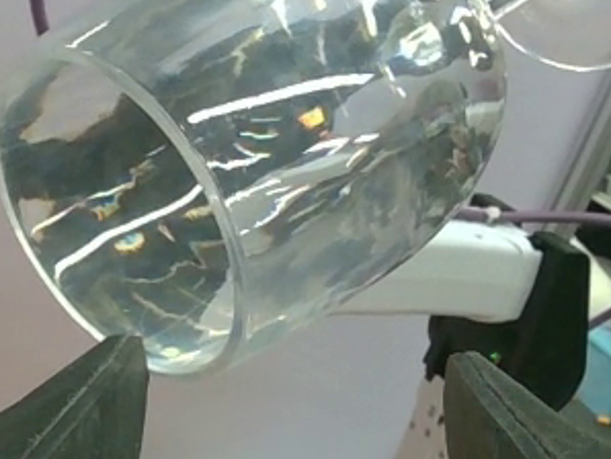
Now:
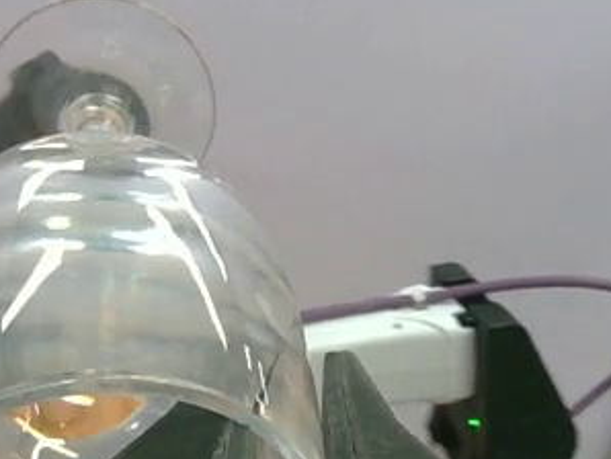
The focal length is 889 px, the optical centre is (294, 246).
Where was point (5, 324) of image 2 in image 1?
moved
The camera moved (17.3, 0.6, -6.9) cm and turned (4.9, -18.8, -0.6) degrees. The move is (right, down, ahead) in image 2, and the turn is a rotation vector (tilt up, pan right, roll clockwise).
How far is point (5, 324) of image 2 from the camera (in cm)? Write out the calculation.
Same point in image 1: it moved, so can't triangulate
Depth by eye: about 12.7 cm
